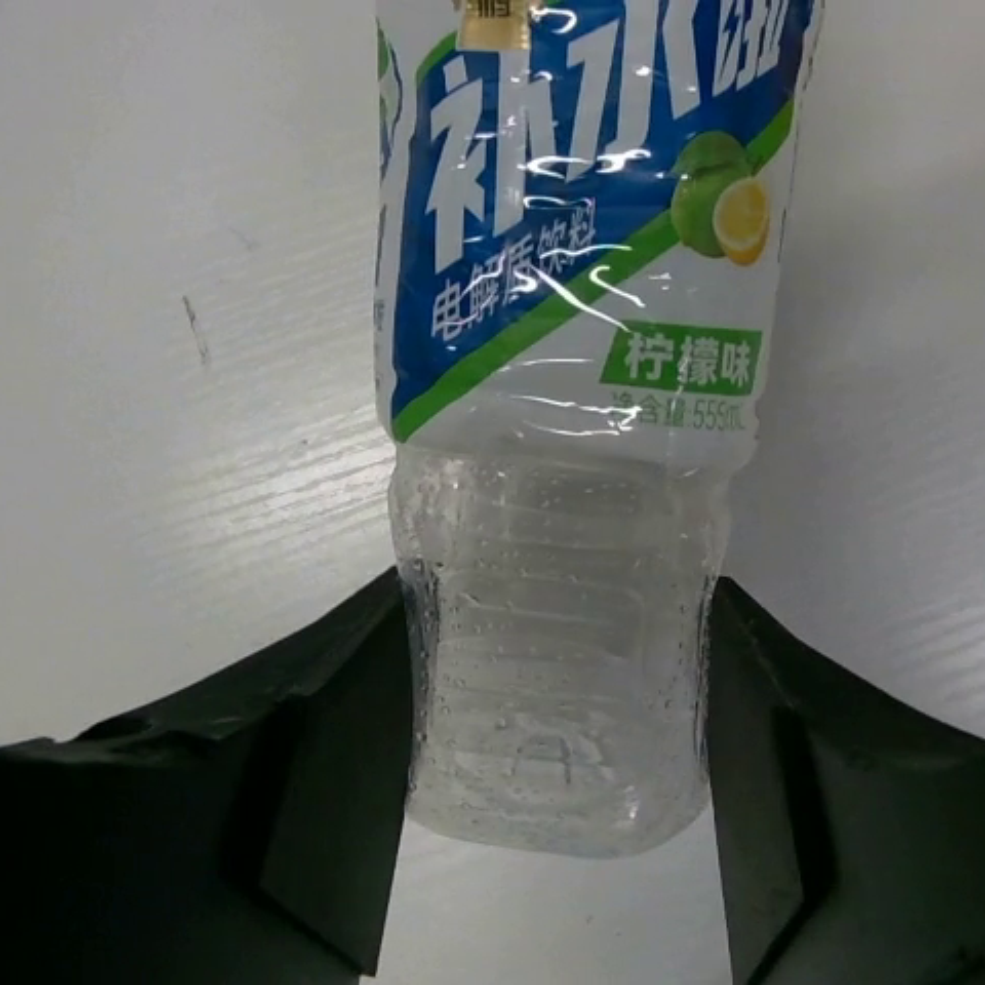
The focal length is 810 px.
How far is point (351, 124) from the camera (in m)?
0.180
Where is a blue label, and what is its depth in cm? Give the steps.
Location: (548, 152)
Endpoints: (497, 54), (625, 239)
Size in the image = sqrt((625 - 497)^2 + (239 - 54)^2) = 225 px
Actual size: about 2.8 cm
Distance from the camera = focal length * actual size / size in the image = 810 * 2.8 / 225 = 10.1 cm
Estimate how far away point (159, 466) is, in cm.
19.1
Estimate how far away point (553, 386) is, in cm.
10.9
